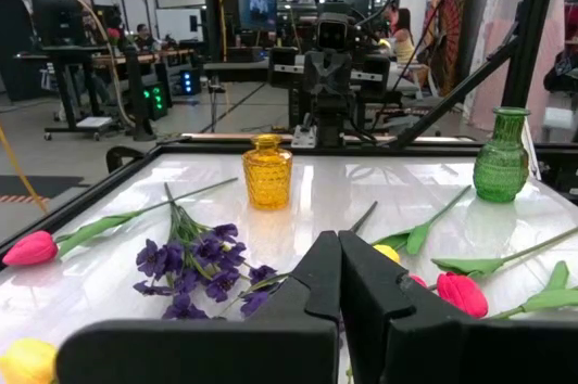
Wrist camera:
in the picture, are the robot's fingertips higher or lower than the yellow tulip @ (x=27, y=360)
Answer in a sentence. In the picture, the robot's fingertips appear higher than the yellow tulip @ (x=27, y=360).
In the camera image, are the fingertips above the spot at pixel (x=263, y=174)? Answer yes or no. No.
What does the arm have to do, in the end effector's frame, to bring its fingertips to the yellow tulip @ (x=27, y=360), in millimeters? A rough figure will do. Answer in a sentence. Move the gripper 197 mm to the left, 131 mm down and 84 mm forward.
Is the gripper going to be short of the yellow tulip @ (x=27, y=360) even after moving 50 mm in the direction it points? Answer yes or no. yes
